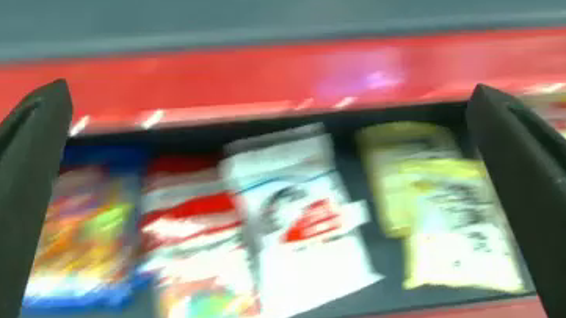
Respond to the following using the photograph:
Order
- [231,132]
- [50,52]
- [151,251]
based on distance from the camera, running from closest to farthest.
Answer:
[50,52] < [151,251] < [231,132]

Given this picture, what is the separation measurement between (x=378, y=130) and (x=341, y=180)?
0.112m

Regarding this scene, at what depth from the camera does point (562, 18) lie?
1.081ft

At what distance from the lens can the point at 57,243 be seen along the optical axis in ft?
2.064

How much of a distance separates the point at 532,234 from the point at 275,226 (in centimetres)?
56.3

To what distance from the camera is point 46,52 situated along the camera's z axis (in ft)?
0.929

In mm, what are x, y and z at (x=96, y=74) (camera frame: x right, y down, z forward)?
(-108, -49, 285)

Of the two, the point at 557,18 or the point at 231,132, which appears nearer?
the point at 557,18

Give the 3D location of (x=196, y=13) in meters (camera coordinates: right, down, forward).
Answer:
(-0.055, -0.092, 0.317)

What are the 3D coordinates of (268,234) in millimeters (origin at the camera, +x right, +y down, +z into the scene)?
(-19, 94, 658)

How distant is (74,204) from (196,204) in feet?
0.533

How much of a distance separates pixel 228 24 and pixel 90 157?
47.4cm

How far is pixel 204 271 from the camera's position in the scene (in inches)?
24.87

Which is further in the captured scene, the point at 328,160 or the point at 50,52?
the point at 328,160

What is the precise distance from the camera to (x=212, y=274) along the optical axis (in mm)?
632

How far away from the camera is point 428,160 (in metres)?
0.772

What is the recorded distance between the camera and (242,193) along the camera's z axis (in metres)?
0.683

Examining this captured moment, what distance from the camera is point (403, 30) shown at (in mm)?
314

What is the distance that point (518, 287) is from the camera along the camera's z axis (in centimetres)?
67.6

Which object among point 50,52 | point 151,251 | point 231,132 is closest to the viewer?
point 50,52

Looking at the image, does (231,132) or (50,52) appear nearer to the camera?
(50,52)

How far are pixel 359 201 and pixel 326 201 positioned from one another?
7.5 cm

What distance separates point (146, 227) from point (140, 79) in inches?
15.67
